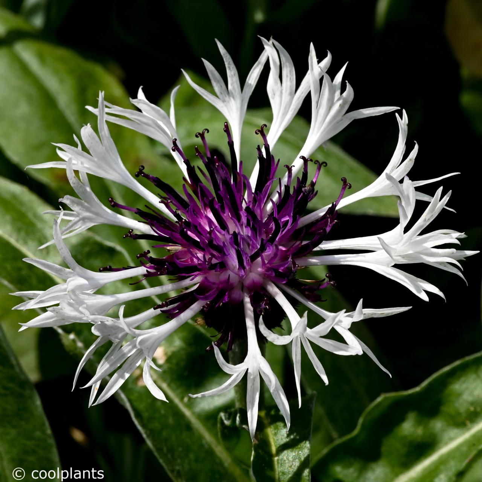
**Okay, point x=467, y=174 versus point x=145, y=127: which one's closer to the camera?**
point x=145, y=127

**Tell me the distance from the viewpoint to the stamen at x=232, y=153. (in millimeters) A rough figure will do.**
122

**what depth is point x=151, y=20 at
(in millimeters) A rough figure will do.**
178

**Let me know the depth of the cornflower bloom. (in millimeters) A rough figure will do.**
114

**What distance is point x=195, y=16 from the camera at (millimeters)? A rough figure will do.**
169

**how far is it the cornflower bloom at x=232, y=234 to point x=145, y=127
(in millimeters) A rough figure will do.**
19

